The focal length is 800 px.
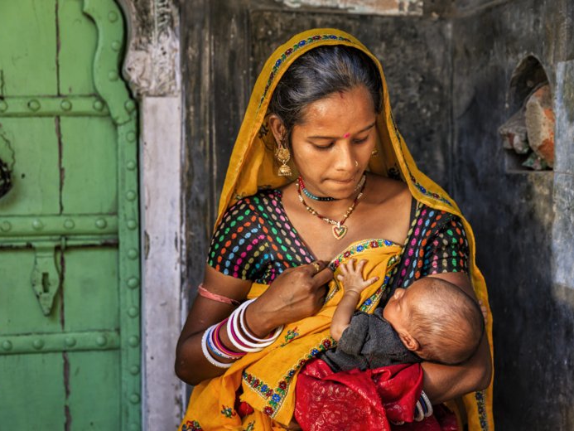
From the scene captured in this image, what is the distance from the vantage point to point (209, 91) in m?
3.02

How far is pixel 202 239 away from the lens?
3.09 metres

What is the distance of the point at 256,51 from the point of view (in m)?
3.06

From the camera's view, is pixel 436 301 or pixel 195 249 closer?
pixel 436 301

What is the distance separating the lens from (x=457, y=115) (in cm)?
324

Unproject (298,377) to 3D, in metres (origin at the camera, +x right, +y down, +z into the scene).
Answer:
(0.03, 0.44, 2.17)

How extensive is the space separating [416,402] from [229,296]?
0.67 m

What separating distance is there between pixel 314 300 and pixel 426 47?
1.46m

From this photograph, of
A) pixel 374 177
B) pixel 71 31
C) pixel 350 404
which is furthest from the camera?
pixel 71 31

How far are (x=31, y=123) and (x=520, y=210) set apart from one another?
6.00ft

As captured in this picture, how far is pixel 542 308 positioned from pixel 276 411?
1018 mm

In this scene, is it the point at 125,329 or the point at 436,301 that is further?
the point at 125,329

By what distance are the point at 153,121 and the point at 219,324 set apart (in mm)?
992

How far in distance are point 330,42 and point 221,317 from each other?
884 mm

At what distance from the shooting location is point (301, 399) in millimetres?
2127

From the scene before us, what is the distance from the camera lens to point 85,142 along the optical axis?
3.10 m

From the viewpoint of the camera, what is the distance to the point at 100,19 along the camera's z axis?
9.85 feet

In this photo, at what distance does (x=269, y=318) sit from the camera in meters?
2.23

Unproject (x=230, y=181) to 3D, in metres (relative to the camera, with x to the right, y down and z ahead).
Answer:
(-0.17, -0.10, 2.46)

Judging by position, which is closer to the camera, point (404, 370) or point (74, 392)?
point (404, 370)

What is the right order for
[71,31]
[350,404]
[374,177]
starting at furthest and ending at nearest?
[71,31], [374,177], [350,404]

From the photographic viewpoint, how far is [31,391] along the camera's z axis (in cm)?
315

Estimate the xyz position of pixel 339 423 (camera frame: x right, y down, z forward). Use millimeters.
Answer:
(131, 525, 2024)
